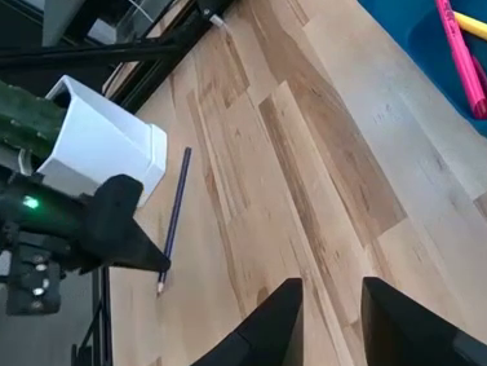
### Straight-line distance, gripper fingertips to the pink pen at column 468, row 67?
The pink pen at column 468, row 67 is 26.5 centimeters away.

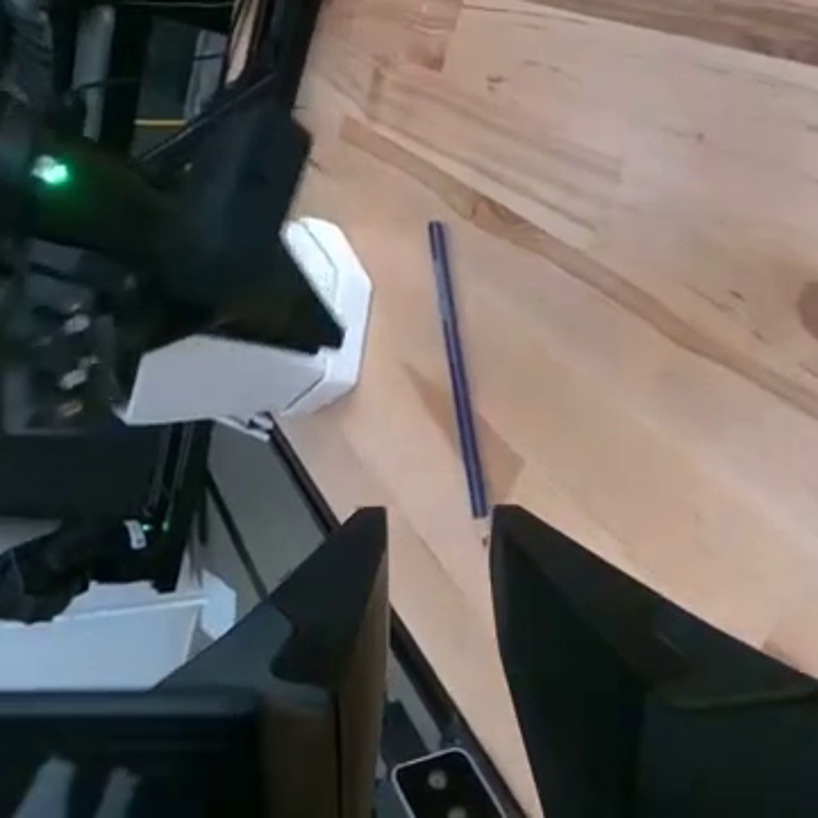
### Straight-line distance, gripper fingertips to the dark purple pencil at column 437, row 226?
The dark purple pencil at column 437, row 226 is 32.0 centimeters away.

